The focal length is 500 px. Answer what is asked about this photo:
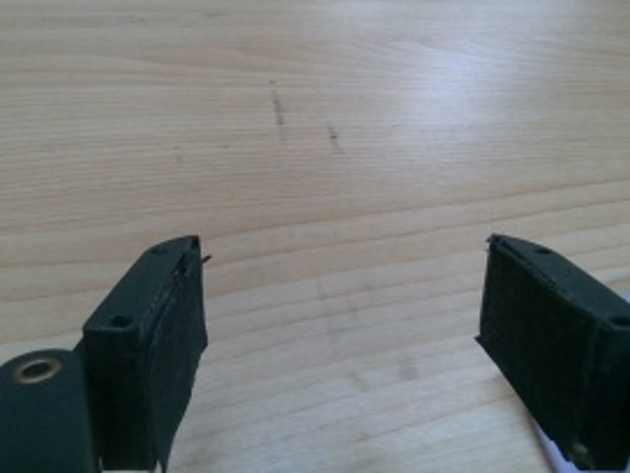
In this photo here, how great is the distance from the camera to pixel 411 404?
14.9 cm

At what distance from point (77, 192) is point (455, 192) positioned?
0.14 m

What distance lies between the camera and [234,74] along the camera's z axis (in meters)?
0.23

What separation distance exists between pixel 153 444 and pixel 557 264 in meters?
0.07

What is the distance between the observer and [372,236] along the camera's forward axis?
7.21 inches

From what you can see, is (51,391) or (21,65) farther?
(21,65)

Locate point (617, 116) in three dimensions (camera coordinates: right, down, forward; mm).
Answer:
(144, -57, 245)

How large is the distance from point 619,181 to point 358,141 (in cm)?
11.3

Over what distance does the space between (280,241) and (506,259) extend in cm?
9.4

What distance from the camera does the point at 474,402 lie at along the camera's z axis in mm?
152

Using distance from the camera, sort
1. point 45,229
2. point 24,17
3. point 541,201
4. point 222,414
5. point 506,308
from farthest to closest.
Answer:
point 24,17
point 541,201
point 45,229
point 222,414
point 506,308

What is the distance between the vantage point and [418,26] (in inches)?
10.57

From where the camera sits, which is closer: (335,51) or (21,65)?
(21,65)

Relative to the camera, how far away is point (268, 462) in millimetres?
134

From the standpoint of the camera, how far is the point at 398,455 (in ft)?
0.46

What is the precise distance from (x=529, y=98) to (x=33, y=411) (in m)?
0.25

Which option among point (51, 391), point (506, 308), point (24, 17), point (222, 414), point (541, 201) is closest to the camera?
point (51, 391)

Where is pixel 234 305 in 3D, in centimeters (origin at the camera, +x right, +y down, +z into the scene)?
(-2.6, 2.2, 16.0)

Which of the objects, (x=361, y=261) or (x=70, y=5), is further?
(x=70, y=5)

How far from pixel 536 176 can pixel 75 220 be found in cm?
18.2

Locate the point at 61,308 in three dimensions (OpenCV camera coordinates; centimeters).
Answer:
(-7.9, 2.2, 15.1)

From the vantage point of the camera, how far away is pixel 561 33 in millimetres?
284

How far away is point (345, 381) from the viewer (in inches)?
5.91
